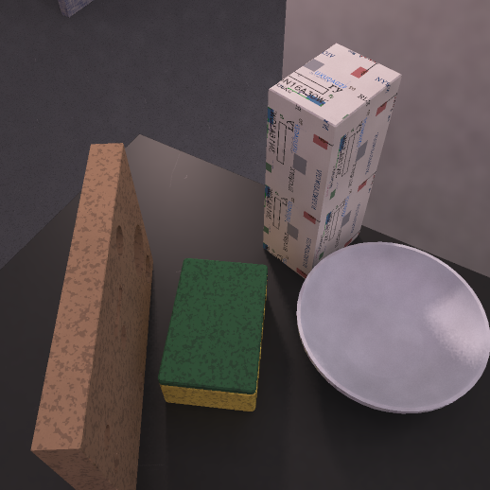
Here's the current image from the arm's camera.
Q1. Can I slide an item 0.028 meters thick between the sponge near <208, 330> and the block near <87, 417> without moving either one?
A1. No

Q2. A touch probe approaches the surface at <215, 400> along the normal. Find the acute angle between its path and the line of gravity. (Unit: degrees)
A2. Around 90°

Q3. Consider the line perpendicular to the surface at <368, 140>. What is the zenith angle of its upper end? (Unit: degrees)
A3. Around 90°

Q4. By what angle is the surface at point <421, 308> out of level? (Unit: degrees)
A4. Around 28°

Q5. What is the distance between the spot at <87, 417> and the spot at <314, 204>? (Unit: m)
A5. Around 0.196 meters

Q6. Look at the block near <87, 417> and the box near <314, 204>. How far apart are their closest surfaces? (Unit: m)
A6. Around 0.092 meters

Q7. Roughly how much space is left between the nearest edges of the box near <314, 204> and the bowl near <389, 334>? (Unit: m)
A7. Around 0.006 meters

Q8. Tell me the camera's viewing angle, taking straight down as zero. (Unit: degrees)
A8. Around 37°

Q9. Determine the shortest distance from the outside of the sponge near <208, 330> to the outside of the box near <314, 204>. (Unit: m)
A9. Around 0.031 meters

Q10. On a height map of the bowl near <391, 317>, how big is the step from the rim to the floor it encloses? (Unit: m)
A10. Around 0.033 meters

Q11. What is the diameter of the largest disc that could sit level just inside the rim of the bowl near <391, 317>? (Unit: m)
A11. Around 0.125 meters

